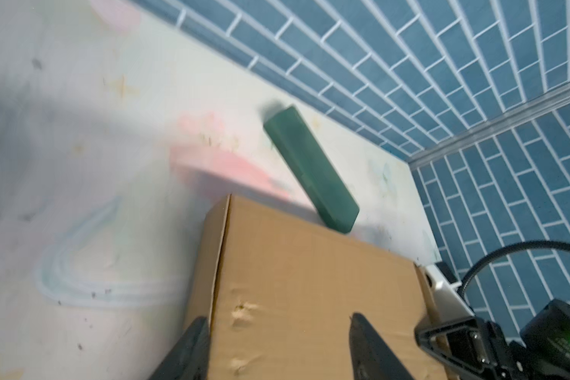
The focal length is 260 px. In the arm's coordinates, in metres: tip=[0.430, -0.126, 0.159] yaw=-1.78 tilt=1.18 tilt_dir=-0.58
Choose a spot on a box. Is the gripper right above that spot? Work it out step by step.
Box: at (316, 304)
Going straight down, the gripper lands at: (136, 342)
Gap right in the picture ~ 0.115 m
Gap up in the picture ~ 0.025 m
Picture right, in the arm's axes = (cos(yaw), sin(yaw)) = (cos(-1.78), sin(-1.78)) = (-0.208, -0.978)
Picture up, in the arm's axes = (-sin(yaw), cos(yaw)) = (0.978, -0.208)
Move = gap right * picture right + gap up * picture up = 0.115 * (-0.208, -0.978) + 0.025 * (0.978, -0.208) = (0.001, -0.118) m
Target = tip + move = (0.430, -0.126) + (0.001, -0.118) = (0.431, -0.244) m
Length of the move = sqrt(0.001**2 + (-0.118)**2) = 0.118 m
Lined up (within 0.02 m)? 0.118 >= 0.02, so no
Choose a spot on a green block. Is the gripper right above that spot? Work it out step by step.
Green block: at (310, 168)
Going straight down, the gripper lands at: (136, 342)
Gap right in the picture ~ 0.177 m
Gap up in the picture ~ 0.206 m
Picture right, in the arm's axes = (cos(yaw), sin(yaw)) = (cos(-1.78), sin(-1.78)) = (-0.208, -0.978)
Picture up, in the arm's axes = (-sin(yaw), cos(yaw)) = (0.978, -0.208)
Move = gap right * picture right + gap up * picture up = 0.177 * (-0.208, -0.978) + 0.206 * (0.978, -0.208) = (0.165, -0.216) m
Target = tip + move = (0.430, -0.126) + (0.165, -0.216) = (0.595, -0.342) m
Length of the move = sqrt(0.165**2 + (-0.216)**2) = 0.272 m
Lined up (within 0.02 m)? 0.272 >= 0.02, so no
